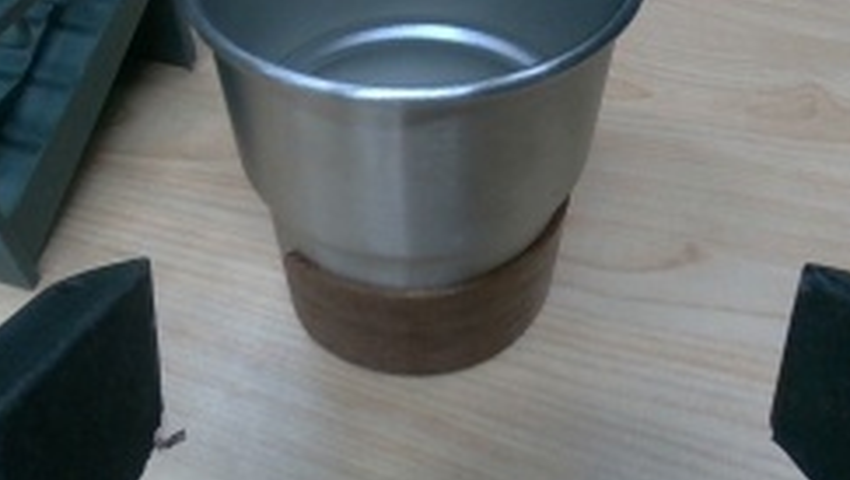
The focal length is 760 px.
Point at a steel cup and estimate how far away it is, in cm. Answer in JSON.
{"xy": [414, 96], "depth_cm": 10.4}
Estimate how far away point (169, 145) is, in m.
0.22
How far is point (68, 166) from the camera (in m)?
0.20
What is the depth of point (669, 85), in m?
0.23
